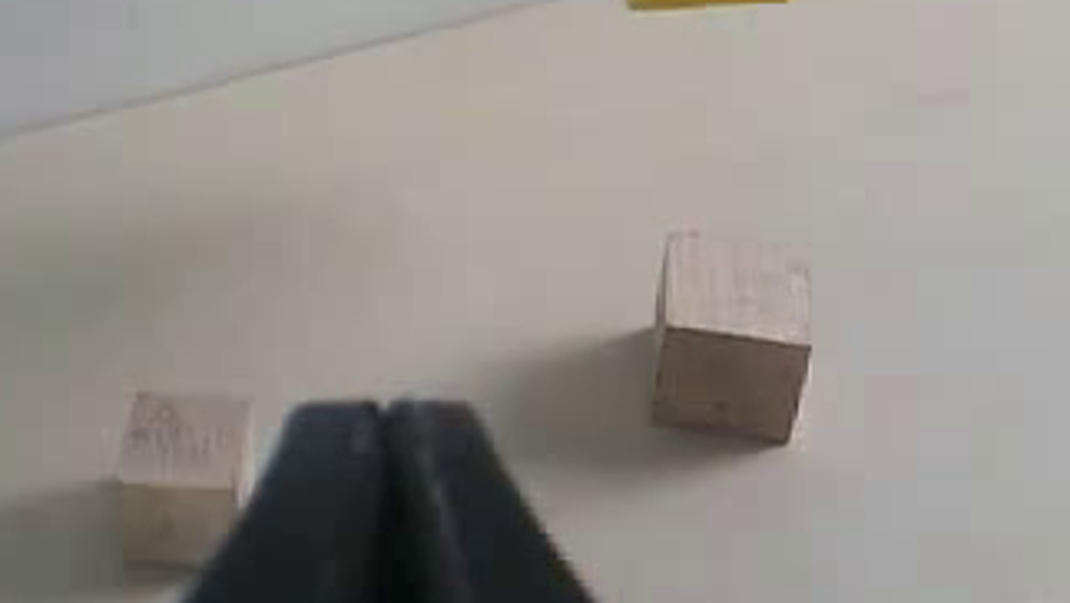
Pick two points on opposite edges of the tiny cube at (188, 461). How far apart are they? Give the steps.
True span ≈ 5.5 cm
Edges: (183, 572), (191, 396)
Apparent span = √((191 − 183)² + (572 − 396)²) = 176 px
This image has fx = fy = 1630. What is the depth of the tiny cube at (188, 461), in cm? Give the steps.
Depth = focal length × true span / apparent span = 1630 × 5.5 / 176 = 50.9 cm
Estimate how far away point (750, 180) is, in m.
0.69
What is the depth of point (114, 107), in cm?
72.0
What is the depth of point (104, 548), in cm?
53.1
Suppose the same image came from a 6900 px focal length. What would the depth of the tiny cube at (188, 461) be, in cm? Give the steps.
Depth = focal length × true span / apparent span = 6900 × 5.5 / 176 = 215.6 cm
